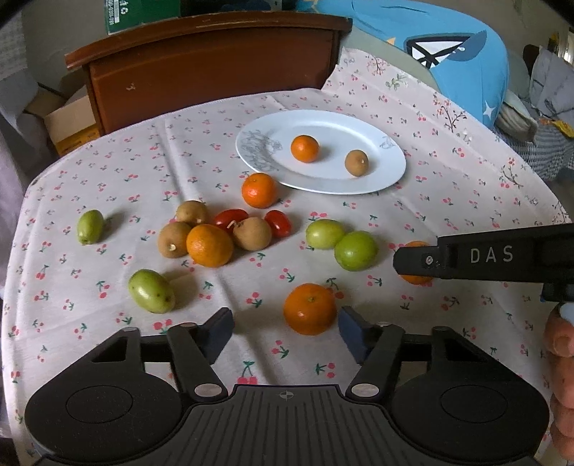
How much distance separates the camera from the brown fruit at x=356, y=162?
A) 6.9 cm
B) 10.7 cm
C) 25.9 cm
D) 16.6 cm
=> C
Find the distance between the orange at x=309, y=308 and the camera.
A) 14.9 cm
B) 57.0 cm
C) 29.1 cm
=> A
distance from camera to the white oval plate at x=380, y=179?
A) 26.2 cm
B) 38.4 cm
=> A
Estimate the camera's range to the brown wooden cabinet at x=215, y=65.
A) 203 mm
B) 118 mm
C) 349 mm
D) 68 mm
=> C
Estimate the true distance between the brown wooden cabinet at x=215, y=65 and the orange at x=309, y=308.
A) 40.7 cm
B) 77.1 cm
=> A
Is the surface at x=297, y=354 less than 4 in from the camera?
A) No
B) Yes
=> A
